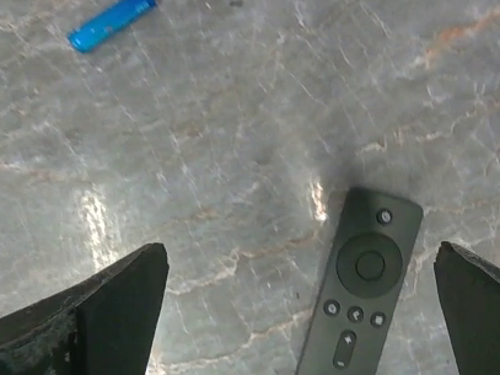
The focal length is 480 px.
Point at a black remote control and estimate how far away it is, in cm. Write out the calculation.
Pixel: (377, 226)
Edge pixels: (310, 328), (381, 349)
Span in the image = sqrt((381 - 310)^2 + (349 - 328)^2) = 74 px
Actual span: about 3.6 cm
Distance from the camera = focal length * actual span / span in the image = 480 * 3.6 / 74 = 23.4 cm
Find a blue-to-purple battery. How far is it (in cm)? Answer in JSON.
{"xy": [140, 1], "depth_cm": 21.7}
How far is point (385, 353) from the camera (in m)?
0.250
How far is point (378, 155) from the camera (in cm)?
24.1
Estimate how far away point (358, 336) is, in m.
0.236
